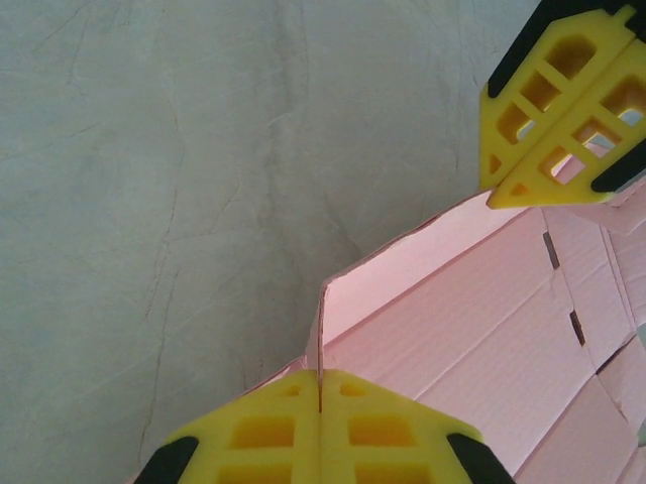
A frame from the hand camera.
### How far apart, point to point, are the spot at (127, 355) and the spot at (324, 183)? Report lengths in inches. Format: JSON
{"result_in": 4.4}

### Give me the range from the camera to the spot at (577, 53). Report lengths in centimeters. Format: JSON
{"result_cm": 11.1}

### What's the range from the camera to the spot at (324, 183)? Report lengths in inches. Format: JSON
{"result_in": 7.5}

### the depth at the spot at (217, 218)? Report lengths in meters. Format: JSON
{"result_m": 0.165}

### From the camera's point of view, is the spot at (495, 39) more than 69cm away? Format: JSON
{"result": false}

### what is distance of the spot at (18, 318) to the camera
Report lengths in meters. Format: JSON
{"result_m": 0.127}

